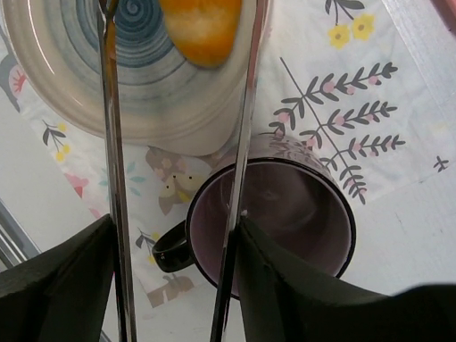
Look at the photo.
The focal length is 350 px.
Prompt: Tell me if the bread at (x=203, y=4) is further right than the fingers. Yes or no?
Response: Yes

Prompt: Is the gripper lined up with the plate at (x=56, y=45) to within 1.8 inches? Yes or no?
Response: No

Prompt: Estimate the left/right move needed to align the gripper with the mug at (x=288, y=223). Answer in a sentence.
Response: The lateral move that lines the hand up with the mug at (x=288, y=223) is 3.0 inches right.

Prompt: How far ahead of your fingertips is the plate at (x=56, y=45), counting only the way the gripper faces? Answer in a sentence.
Response: The fingertips would come level with the plate at (x=56, y=45) after a forward move of 6.3 inches.

Prompt: depth from camera for the mug at (x=288, y=223)
Answer in a sentence.
Response: The distance between the camera and the mug at (x=288, y=223) comes out to 9.7 inches.

Prompt: Given the gripper's current pointing direction, how far ahead of the fingertips is the bread at (x=203, y=4)? Answer in a sentence.
Response: In the pointing direction, the distance still to close between the jaws and the bread at (x=203, y=4) is 4.8 inches.

